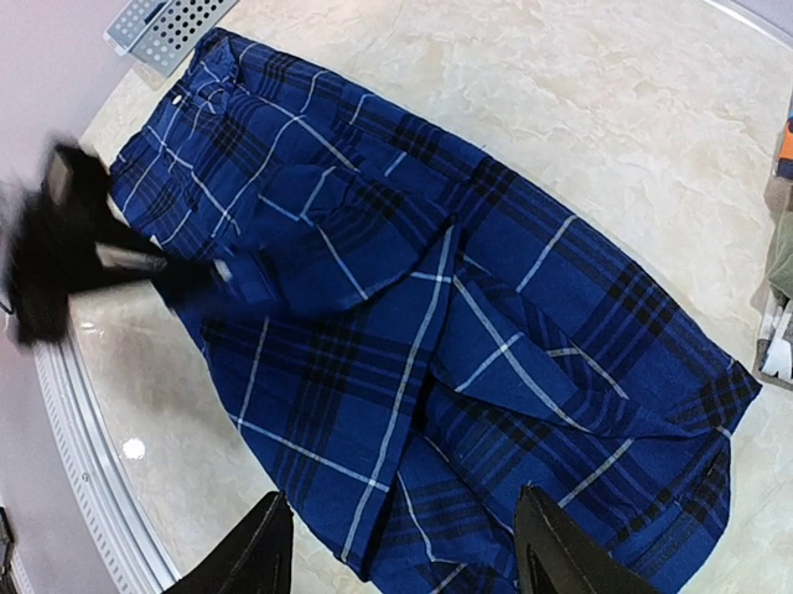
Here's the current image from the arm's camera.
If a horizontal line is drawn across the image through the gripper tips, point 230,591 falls below it.
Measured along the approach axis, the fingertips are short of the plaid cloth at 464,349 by 0.135 metres.
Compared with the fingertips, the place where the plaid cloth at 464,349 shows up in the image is higher.
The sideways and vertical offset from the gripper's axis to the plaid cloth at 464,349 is 0.036 metres to the right and 0.037 metres down.
